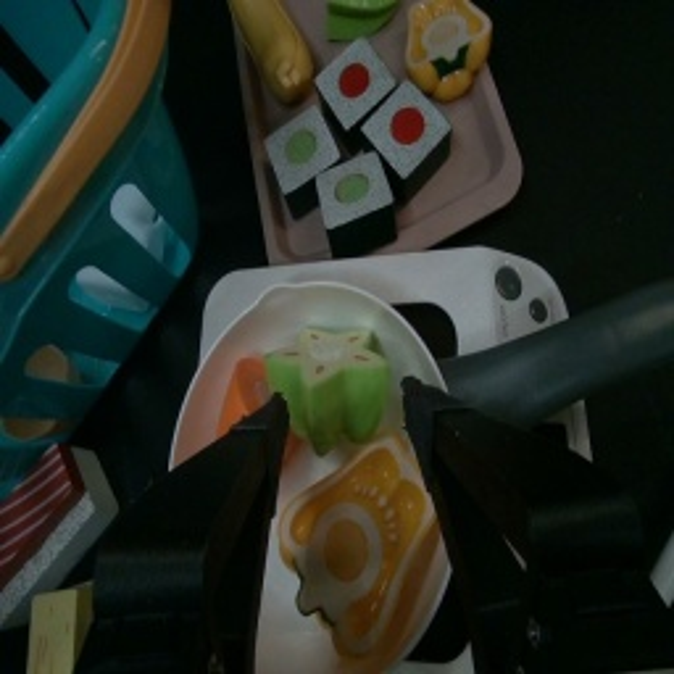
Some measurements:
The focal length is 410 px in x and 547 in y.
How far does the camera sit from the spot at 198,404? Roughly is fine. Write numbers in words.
Seventeen centimetres.
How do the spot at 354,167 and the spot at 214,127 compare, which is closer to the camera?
The spot at 354,167.
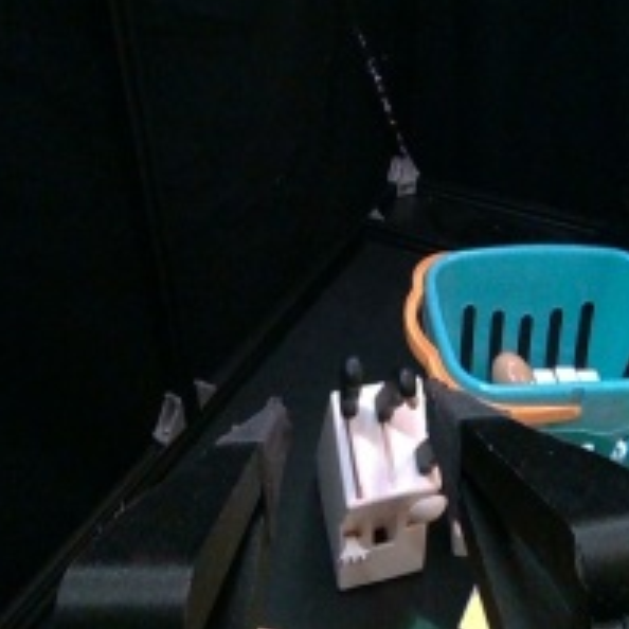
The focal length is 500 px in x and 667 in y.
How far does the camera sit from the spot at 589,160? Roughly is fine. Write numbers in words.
Eighty-three centimetres.
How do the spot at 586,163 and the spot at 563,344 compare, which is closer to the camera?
The spot at 563,344.
